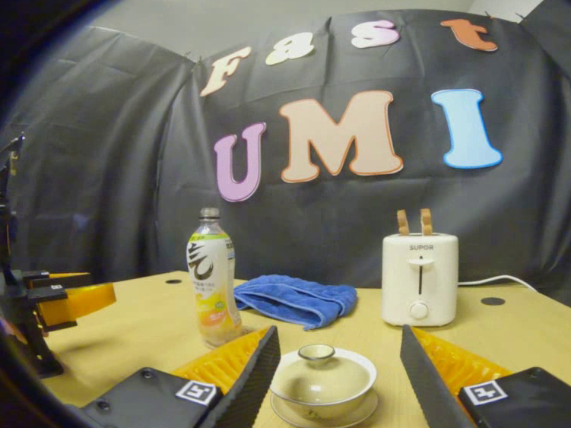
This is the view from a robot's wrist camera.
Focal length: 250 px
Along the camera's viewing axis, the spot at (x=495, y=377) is 49mm out.
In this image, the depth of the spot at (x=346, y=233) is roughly 668mm.
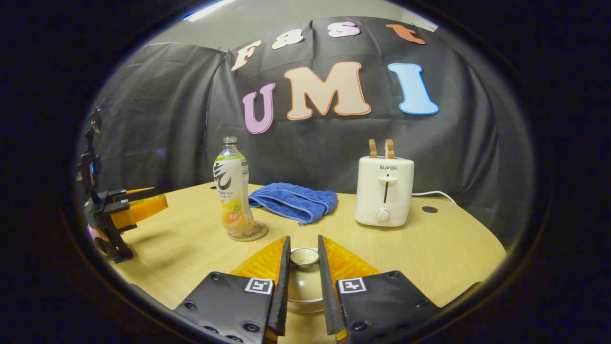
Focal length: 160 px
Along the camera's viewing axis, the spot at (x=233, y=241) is 248mm out.
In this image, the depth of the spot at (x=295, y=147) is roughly 676mm.
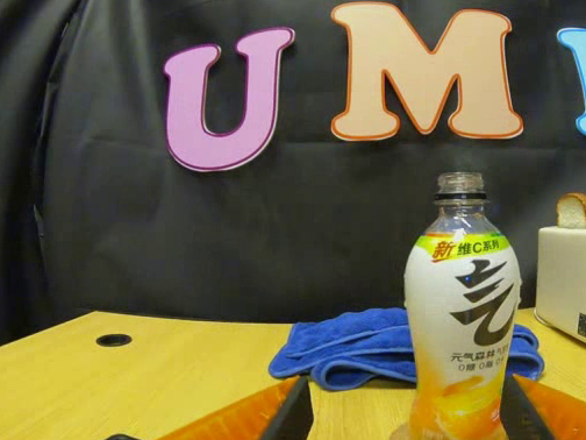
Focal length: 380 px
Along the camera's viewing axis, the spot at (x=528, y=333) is 323mm out.
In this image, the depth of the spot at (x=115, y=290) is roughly 697mm.
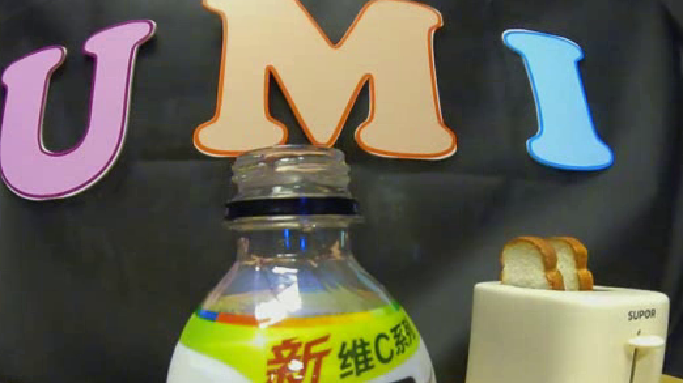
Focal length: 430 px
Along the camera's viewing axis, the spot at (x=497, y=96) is 622mm out.
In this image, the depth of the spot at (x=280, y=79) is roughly 557mm.
